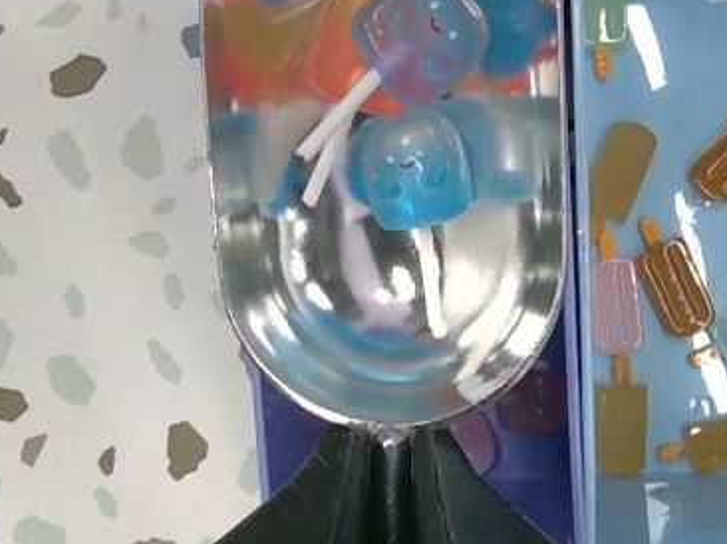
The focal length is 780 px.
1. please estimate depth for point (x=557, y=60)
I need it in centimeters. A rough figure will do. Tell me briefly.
From the lens, point (x=557, y=60) is about 13 centimeters away.
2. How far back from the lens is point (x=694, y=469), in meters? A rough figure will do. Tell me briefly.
The camera sees point (x=694, y=469) at a depth of 0.22 meters.
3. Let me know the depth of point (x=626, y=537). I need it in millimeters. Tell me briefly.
Measured from the camera, point (x=626, y=537) is 178 millimeters away.
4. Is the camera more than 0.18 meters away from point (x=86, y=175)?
yes
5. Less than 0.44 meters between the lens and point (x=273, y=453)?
yes
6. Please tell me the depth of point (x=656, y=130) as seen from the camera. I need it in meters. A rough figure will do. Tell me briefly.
The depth of point (x=656, y=130) is 0.23 meters.
